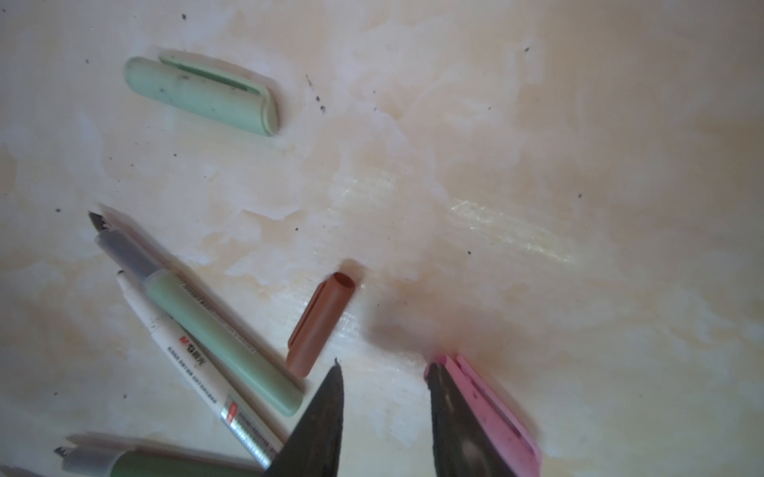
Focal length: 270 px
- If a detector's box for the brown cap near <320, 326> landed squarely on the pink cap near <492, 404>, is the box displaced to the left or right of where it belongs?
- Right.
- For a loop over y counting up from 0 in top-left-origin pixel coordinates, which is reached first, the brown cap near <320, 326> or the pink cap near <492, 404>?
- The brown cap.
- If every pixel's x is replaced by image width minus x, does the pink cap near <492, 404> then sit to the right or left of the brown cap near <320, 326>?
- Left.
